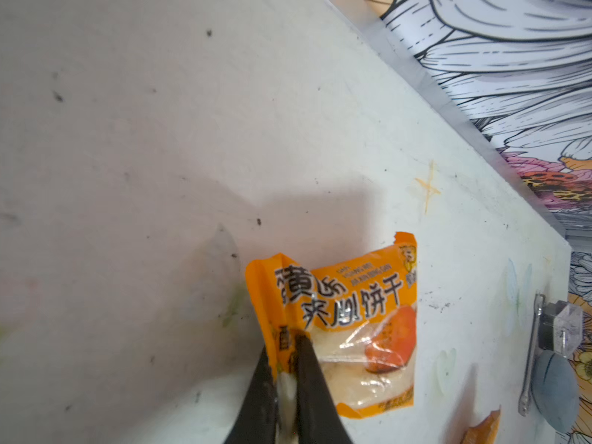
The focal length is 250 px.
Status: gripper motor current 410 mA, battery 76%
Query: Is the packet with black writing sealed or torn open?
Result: It looks sealed
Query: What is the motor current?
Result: The gripper motor current is 410 mA.
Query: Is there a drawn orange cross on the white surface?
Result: Yes, there is
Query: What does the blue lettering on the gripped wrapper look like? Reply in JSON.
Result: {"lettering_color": "black", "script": "Chinese characters", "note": "the main lettering is black, not blue"}
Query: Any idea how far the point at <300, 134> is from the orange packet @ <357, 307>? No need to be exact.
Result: about 7 cm
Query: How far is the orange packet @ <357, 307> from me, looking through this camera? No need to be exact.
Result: about 10 cm
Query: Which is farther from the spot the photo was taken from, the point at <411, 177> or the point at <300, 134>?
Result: the point at <411, 177>
